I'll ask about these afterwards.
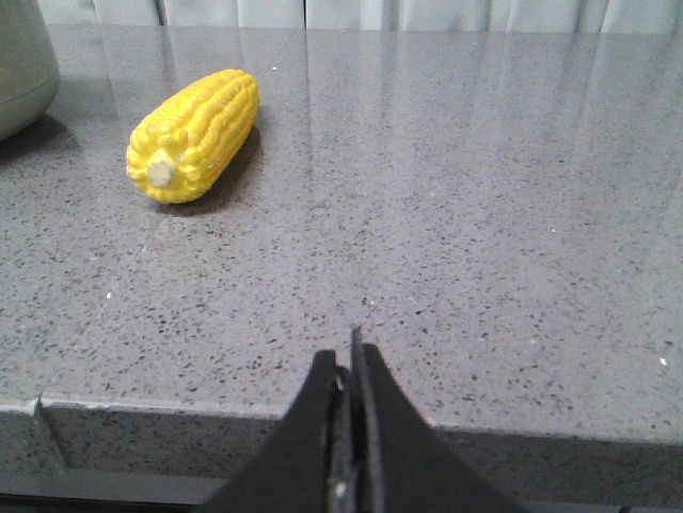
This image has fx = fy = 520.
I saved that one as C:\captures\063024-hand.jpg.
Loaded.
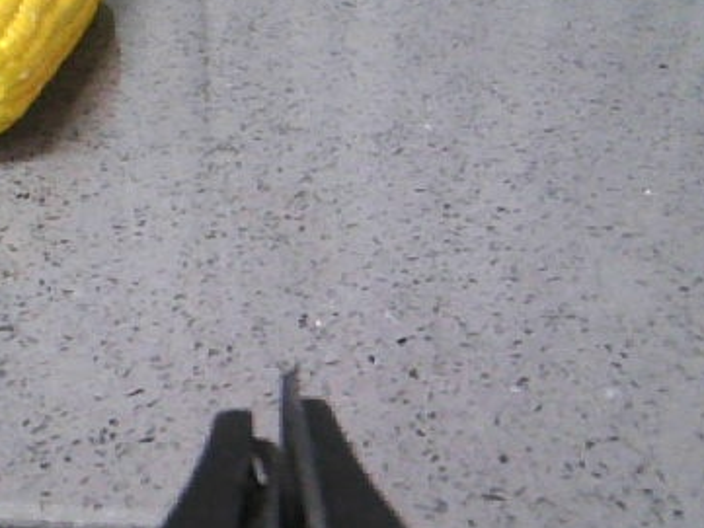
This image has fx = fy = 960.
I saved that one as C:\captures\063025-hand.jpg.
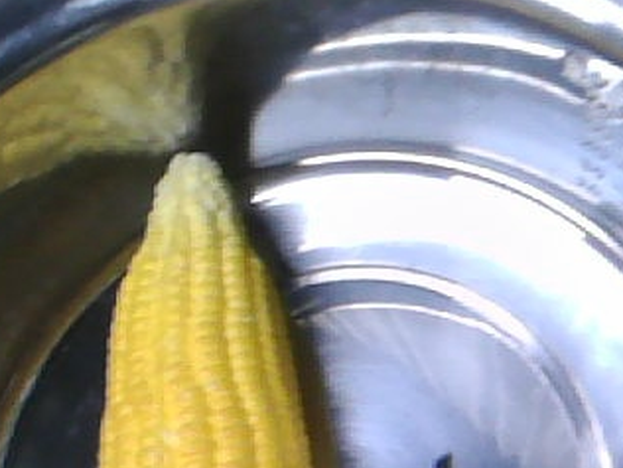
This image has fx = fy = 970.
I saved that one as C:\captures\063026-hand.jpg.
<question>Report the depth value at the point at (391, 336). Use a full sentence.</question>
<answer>The camera is separated from the point at (391, 336) by 10.3 in.</answer>
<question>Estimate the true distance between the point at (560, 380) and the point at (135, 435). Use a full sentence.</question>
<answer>The vector from the point at (560, 380) to the point at (135, 435) has a length of 4.2 in.</answer>
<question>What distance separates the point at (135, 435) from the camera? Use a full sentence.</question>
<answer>Relative to the camera, the point at (135, 435) sits at a depth of 8.3 in.</answer>
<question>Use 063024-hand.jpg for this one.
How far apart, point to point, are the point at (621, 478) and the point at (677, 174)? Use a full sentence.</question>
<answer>The 3D distance between the point at (621, 478) and the point at (677, 174) comes to 9.1 in.</answer>
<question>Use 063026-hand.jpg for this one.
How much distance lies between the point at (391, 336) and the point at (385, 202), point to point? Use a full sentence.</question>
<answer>Measured in 3D, the distance from the point at (391, 336) to the point at (385, 202) is 1.4 in.</answer>
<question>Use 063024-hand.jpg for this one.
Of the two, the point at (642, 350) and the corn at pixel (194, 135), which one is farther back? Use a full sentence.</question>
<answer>Of the point at (642, 350) and the corn at pixel (194, 135), the one sitting further away is the corn at pixel (194, 135).</answer>
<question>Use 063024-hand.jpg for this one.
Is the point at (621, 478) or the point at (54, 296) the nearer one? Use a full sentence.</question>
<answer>Looking at the point at (621, 478) and the point at (54, 296), the camera sits closer to the point at (621, 478).</answer>
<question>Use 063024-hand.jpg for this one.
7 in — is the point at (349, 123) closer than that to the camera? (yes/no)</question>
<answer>No.</answer>
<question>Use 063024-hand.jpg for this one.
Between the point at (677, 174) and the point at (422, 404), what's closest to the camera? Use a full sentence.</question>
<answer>Of the point at (422, 404) and the point at (677, 174), the one nearer the lens is the point at (422, 404).</answer>
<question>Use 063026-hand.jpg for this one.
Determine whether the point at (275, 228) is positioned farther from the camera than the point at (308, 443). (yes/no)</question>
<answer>Yes.</answer>
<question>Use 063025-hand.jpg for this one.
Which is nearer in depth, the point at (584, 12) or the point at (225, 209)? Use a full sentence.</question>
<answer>Between the point at (584, 12) and the point at (225, 209), the one more in the foreground is the point at (225, 209).</answer>
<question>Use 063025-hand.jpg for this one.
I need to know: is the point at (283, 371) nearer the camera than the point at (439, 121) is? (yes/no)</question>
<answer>Yes.</answer>
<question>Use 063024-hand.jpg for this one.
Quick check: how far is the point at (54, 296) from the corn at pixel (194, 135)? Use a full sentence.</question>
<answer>The segment joining the point at (54, 296) and the corn at pixel (194, 135) has a length of 4.0 in.</answer>
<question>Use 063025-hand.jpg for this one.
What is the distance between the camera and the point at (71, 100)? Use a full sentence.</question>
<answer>The point at (71, 100) appears at a camera distance of 12.5 in.</answer>
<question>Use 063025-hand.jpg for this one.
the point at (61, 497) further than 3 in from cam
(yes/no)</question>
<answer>Yes.</answer>
